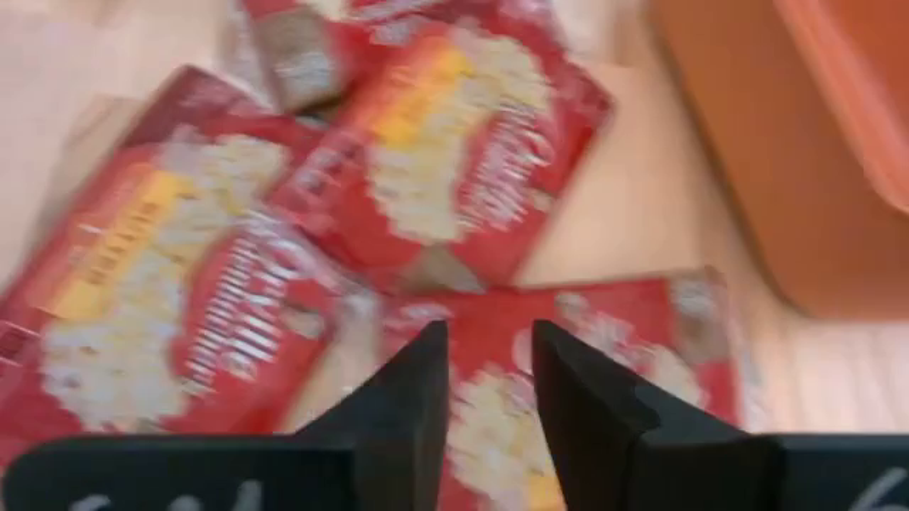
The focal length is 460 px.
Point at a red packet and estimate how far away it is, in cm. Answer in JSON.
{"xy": [423, 190], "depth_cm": 21.0}
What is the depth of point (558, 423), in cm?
8.6
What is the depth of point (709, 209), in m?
0.25
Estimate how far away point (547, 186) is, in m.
0.23
